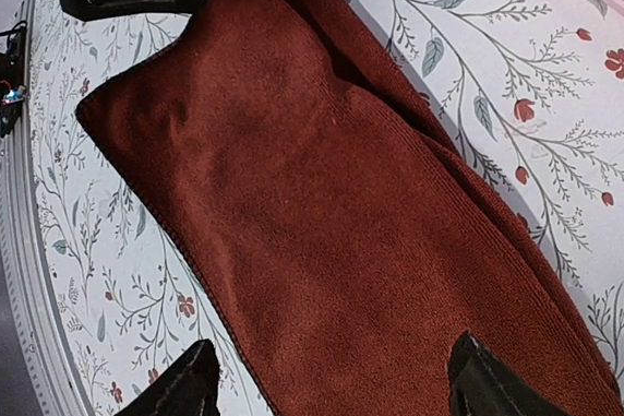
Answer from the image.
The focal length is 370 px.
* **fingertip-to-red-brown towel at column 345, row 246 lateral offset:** right by 0.6 cm
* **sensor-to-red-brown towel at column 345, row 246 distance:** 17.1 cm
